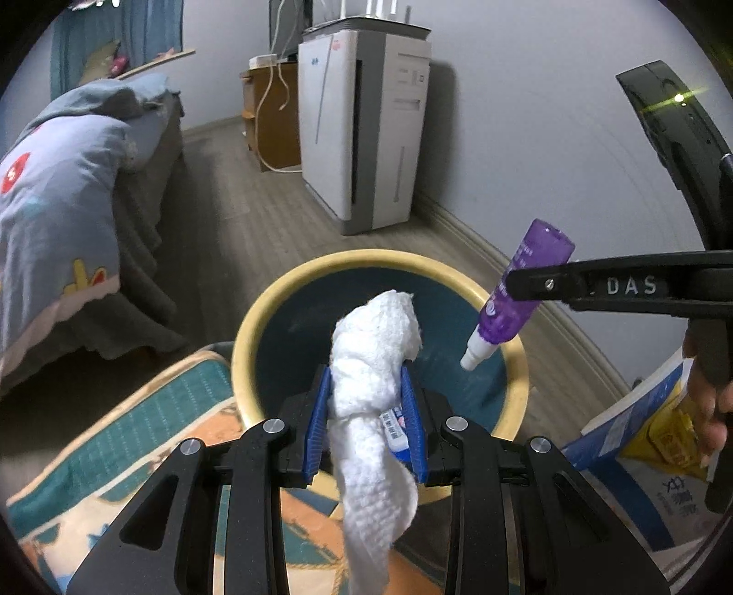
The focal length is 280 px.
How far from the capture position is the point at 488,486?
0.049m

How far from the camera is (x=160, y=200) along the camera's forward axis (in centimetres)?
67.9

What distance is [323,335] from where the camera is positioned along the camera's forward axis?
34.8cm

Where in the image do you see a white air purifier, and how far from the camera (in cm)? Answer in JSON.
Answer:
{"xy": [366, 133], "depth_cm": 58.8}

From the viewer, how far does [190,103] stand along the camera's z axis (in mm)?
1762

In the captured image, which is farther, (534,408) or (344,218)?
(344,218)

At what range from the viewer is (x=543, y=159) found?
0.445 metres

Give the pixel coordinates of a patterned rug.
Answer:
(137, 439)

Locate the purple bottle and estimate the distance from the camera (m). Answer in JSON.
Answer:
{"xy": [510, 313], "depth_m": 0.165}

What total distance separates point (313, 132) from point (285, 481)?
86.4 centimetres

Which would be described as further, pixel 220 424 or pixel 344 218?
pixel 344 218

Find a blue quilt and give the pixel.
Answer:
(50, 196)

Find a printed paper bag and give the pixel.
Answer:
(642,457)

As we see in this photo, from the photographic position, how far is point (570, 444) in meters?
0.353

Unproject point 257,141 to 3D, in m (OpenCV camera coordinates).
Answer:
(-0.474, -0.696, 1.008)

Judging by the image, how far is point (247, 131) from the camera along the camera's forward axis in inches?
47.33

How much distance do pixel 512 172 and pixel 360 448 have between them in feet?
2.133

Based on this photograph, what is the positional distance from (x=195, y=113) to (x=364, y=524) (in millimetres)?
3076

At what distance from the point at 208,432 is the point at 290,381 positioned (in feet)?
0.392

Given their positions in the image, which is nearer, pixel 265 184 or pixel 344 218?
pixel 344 218

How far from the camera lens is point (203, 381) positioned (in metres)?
0.222

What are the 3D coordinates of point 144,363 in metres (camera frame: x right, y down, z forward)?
(-0.477, 0.131, 0.457)

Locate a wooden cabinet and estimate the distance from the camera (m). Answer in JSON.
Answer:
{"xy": [270, 114], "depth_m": 0.931}
